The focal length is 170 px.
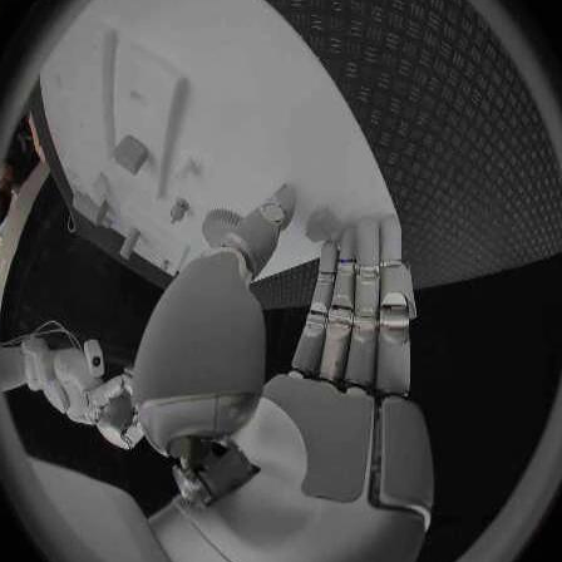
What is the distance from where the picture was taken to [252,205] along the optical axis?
0.13 metres

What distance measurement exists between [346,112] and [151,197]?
0.19 meters

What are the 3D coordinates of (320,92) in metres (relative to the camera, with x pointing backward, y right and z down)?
(-0.060, 0.019, -0.072)

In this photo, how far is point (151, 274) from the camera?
449 millimetres

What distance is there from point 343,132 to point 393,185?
0.148 feet

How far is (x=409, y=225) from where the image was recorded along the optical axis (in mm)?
107

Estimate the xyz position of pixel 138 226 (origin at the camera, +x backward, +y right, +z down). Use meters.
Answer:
(-0.183, -0.199, -0.060)

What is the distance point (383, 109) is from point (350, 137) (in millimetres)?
22

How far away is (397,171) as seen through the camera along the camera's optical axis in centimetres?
8.2

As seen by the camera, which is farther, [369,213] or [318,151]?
[369,213]

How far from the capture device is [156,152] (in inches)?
3.66

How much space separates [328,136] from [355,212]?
0.167ft

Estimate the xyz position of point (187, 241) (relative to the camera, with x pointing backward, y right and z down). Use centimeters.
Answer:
(-21.0, -12.8, -4.3)

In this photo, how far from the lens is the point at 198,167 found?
11.1 centimetres

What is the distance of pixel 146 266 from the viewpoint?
0.40 metres

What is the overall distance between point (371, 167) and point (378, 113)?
0.03m

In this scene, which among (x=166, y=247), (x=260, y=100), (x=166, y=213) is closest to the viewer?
(x=260, y=100)

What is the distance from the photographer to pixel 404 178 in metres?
0.08

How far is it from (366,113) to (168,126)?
0.382ft

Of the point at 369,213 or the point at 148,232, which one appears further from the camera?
the point at 148,232

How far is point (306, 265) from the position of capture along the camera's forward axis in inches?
7.60

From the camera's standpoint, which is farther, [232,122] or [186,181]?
[186,181]

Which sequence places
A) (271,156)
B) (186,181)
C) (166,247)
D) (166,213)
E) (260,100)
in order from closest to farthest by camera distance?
1. (260,100)
2. (271,156)
3. (186,181)
4. (166,213)
5. (166,247)
